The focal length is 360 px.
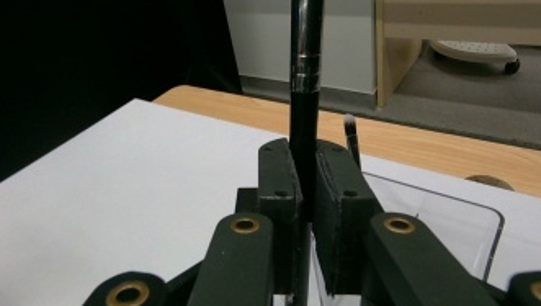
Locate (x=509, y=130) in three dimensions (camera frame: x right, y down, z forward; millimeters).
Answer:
(866, -83, 1283)

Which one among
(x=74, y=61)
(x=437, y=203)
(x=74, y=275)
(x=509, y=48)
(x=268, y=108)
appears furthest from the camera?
(x=509, y=48)

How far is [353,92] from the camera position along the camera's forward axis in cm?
157.6

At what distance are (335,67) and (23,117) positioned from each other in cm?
118.3

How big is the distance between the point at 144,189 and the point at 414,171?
30.2 cm

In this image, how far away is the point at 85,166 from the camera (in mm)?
479

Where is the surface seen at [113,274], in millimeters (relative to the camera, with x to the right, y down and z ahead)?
(-144, 111, 325)

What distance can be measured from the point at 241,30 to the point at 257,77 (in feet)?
0.828

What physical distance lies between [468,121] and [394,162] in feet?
3.851

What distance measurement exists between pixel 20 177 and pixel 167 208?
257 millimetres

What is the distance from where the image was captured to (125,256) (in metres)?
0.341

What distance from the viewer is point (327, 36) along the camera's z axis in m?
1.482

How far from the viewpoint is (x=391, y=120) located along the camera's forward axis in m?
1.457

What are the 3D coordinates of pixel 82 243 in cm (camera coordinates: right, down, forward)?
(-19.4, 9.3, 36.4)

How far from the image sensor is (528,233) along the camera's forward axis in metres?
0.284

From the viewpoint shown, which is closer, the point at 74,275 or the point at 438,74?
the point at 74,275

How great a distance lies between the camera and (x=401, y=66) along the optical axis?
164.5 cm

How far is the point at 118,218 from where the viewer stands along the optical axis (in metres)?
0.385

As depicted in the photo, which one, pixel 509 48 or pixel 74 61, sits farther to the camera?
pixel 509 48

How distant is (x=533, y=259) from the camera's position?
0.874 feet

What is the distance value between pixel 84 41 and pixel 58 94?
21.4 cm

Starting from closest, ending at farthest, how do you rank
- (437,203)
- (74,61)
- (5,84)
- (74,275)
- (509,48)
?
(437,203)
(74,275)
(5,84)
(74,61)
(509,48)

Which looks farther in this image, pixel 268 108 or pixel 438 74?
pixel 438 74
